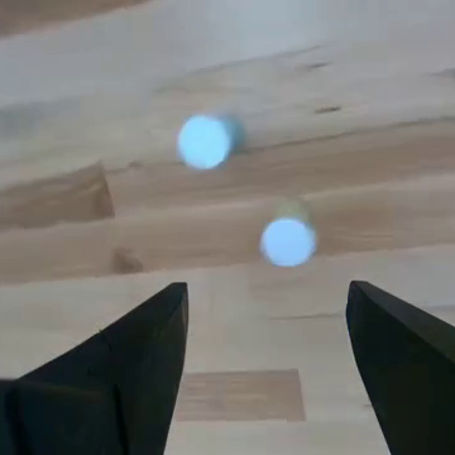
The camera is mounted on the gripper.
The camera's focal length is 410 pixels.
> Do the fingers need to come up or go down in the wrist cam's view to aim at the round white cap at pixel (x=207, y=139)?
Up
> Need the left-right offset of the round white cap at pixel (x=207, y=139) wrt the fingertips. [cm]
Left: 2.3 centimeters
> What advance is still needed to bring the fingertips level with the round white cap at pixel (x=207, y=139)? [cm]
11.0 centimeters
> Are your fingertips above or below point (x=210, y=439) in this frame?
Above
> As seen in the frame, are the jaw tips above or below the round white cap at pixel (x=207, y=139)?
Below
